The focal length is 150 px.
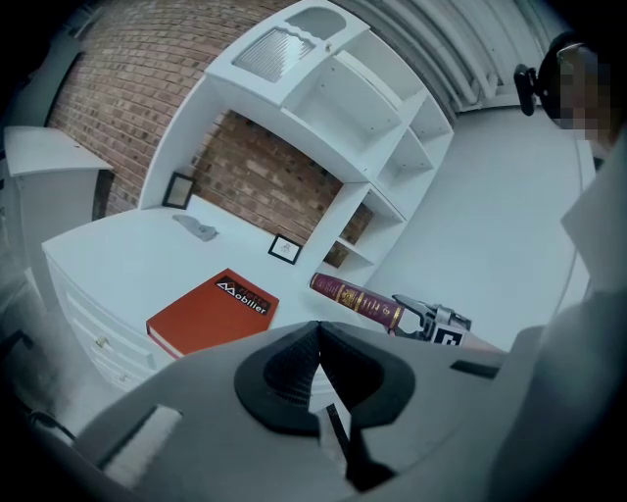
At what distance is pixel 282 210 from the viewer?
2.524 ft

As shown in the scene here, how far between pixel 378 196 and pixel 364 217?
1.193 feet

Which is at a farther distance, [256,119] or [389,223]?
[389,223]

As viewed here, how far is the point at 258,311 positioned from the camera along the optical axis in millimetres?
304

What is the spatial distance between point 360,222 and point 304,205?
376mm

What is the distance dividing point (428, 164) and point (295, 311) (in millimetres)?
895

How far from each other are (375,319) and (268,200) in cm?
70.7

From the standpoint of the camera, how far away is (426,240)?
2.684 ft

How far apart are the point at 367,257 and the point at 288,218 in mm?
461

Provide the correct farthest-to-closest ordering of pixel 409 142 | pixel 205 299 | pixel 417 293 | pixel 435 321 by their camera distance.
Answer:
pixel 417 293, pixel 409 142, pixel 205 299, pixel 435 321

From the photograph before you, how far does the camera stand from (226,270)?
1.186 feet

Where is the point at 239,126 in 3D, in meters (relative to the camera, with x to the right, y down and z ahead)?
(-0.370, -0.594, 0.552)

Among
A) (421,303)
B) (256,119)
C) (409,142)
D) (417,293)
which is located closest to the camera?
(421,303)

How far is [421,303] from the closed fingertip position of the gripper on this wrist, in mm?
282

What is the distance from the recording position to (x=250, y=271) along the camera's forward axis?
0.489 meters

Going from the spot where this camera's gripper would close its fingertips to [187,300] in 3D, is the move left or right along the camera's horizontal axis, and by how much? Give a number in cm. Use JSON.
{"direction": "left", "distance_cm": 24.1}

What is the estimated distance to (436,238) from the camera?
76.3cm

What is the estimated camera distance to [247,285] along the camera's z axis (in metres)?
0.358

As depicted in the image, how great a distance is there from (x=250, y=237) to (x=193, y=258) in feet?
1.116

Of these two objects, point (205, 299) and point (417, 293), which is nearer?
point (205, 299)

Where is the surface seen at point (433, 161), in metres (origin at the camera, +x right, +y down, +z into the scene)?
(0.619, -0.462, 0.590)

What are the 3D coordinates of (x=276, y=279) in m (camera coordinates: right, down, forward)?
(-0.148, 0.118, 0.547)

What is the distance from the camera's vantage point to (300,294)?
0.549 meters

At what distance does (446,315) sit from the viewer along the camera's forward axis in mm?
205

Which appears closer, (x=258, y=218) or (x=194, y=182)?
(x=194, y=182)

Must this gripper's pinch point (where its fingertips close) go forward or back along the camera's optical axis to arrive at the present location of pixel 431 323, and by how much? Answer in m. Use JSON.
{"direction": "forward", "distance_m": 0.098}

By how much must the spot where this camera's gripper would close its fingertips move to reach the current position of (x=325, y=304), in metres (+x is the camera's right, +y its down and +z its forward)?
(0.033, 0.177, 0.482)
